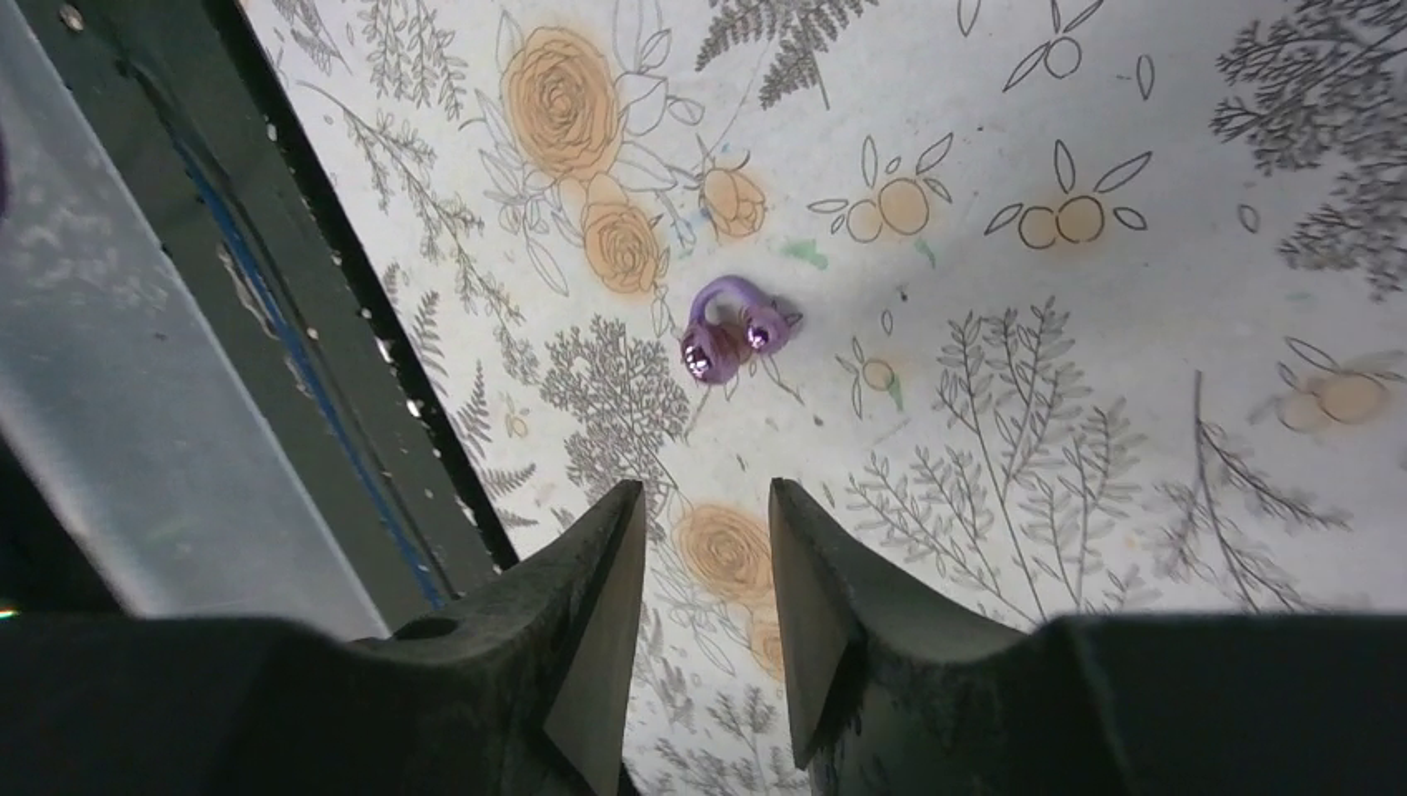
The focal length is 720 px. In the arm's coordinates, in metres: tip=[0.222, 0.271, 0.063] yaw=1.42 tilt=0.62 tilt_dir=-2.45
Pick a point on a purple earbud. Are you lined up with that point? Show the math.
Purple earbud: at (710, 349)
Where the gripper would land if lowered straight down: (812, 384)
Error right in the picture ~ -0.024 m
Error up in the picture ~ 0.011 m
Picture right, in the arm's axes = (cos(yaw), sin(yaw)) = (cos(1.42), sin(1.42)) = (0.150, 0.989)
Picture up, in the arm's axes = (-sin(yaw), cos(yaw)) = (-0.989, 0.150)
Move = error right * picture right + error up * picture up = -0.024 * (0.150, 0.989) + 0.011 * (-0.989, 0.150) = (-0.014, -0.022) m
New position = tip + move = (0.222, 0.271) + (-0.014, -0.022) = (0.208, 0.249) m
Length of the move = sqrt((-0.014)**2 + (-0.022)**2) = 0.026 m
Lined up (within 0.02 m)? 0.026 >= 0.02, so no
